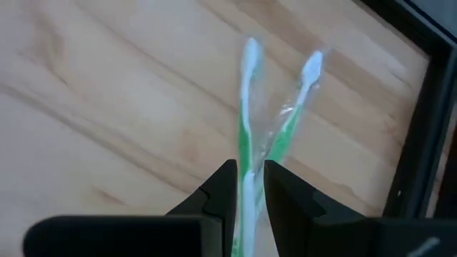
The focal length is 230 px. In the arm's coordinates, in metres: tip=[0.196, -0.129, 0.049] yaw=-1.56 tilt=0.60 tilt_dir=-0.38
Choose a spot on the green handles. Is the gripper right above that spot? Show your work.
Green handles: at (245, 168)
Spot straight below the gripper: (219, 170)
Gap right in the image ≈ 0.019 m
Gap up in the image ≈ 0.001 m
Image right, in the arm's axes = (cos(yaw), sin(yaw)) = (cos(-1.56), sin(-1.56)) = (0.011, -1.000)
Image up, in the arm's axes = (-sin(yaw), cos(yaw)) = (1.000, 0.011)
Move = gap right * image right + gap up * image up = 0.019 * (0.011, -1.000) + 0.001 * (1.000, 0.011) = (0.001, -0.019) m
Goal = tip + move = (0.196, -0.129) + (0.001, -0.019) = (0.197, -0.148) m
Length of the move = sqrt(0.001^2 + (-0.019)^2) = 0.019 m
Lined up (within 0.02 m)? 0.019 < 0.02, so yes
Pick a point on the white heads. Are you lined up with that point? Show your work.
White heads: at (249, 53)
Spot straight below the gripper: (219, 170)
Gap right in the image ≈ 0.024 m
Gap up in the image ≈ 0.097 m
Image right, in the arm's axes = (cos(yaw), sin(yaw)) = (cos(-1.56), sin(-1.56)) = (0.011, -1.000)
Image up, in the arm's axes = (-sin(yaw), cos(yaw)) = (1.000, 0.011)
Move = gap right * image right + gap up * image up = 0.024 * (0.011, -1.000) + 0.097 * (1.000, 0.011) = (0.097, -0.023) m
Goal = tip + move = (0.196, -0.129) + (0.097, -0.023) = (0.293, -0.152) m
Length of the move = sqrt(0.097^2 + (-0.023)^2) = 0.100 m
Lined up (within 0.02 m)? 0.100 >= 0.02, so no
